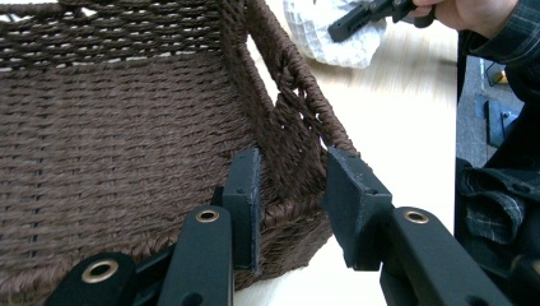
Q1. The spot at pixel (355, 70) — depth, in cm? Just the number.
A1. 35.1

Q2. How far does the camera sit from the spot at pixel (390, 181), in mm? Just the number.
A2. 264

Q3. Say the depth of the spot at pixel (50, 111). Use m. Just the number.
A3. 0.246

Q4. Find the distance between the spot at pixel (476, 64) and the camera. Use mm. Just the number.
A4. 1557

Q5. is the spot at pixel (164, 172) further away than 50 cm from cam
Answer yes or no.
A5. No.

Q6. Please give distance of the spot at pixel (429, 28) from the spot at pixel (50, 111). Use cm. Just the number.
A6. 50.9

